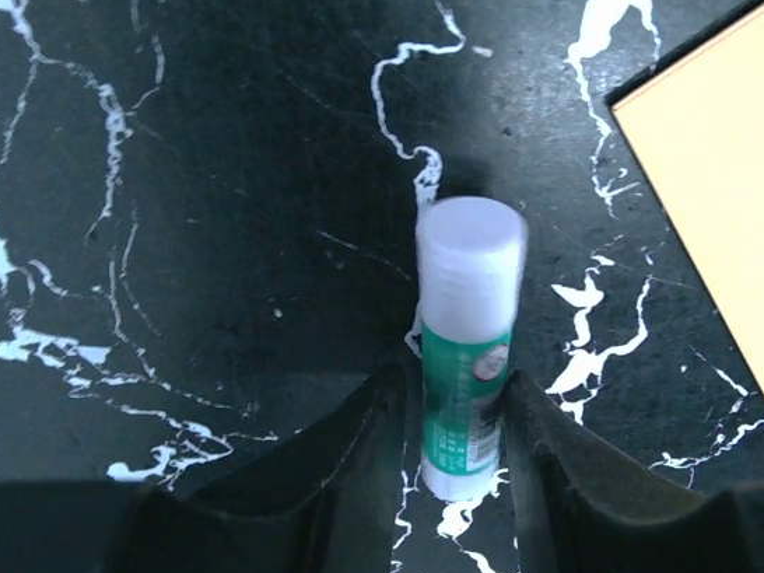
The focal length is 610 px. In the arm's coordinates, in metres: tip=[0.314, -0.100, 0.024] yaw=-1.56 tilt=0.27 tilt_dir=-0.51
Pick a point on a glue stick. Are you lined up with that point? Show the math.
Glue stick: pixel (468, 343)
Spot straight below the gripper: (452, 377)
Gap right in the image: about 0.001 m
Gap up in the image: about 0.024 m
Image right, in the arm's axes = (cos(yaw), sin(yaw)) = (cos(-1.56), sin(-1.56)) = (0.011, -1.000)
Image up, in the arm's axes = (-sin(yaw), cos(yaw)) = (1.000, 0.011)
Move = gap right * image right + gap up * image up = 0.001 * (0.011, -1.000) + 0.024 * (1.000, 0.011) = (0.024, -0.001) m
New position = tip + move = (0.314, -0.100) + (0.024, -0.001) = (0.338, -0.101) m
Length of the move = sqrt(0.024^2 + (-0.001)^2) = 0.024 m
Lined up (within 0.02 m)? 0.024 >= 0.02, so no
